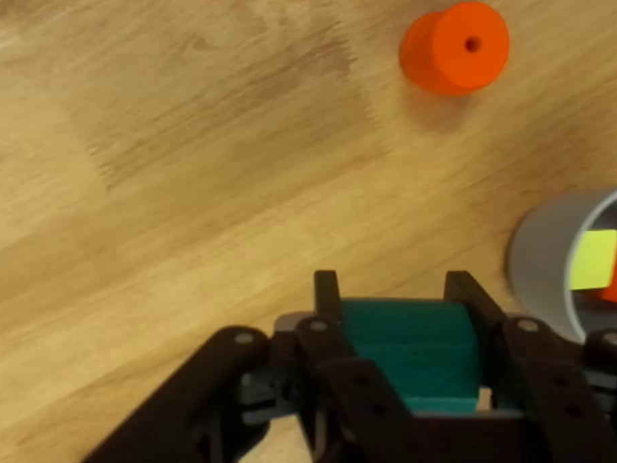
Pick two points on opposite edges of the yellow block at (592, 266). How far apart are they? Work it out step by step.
Actual size: about 2.9 cm
Opposite edges: (588, 288), (600, 230)
Apparent size = sqrt((600 - 588)^2 + (288 - 230)^2) = 59 px
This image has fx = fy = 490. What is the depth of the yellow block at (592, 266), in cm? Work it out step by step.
Depth = focal length * actual size / apparent size = 490 * 2.9 / 59 = 24.1 cm
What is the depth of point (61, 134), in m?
0.23
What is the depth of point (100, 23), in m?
0.22
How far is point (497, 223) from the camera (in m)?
0.27
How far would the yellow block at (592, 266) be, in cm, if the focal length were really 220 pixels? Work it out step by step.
Depth = focal length * actual size / apparent size = 220 * 2.9 / 59 = 10.8 cm
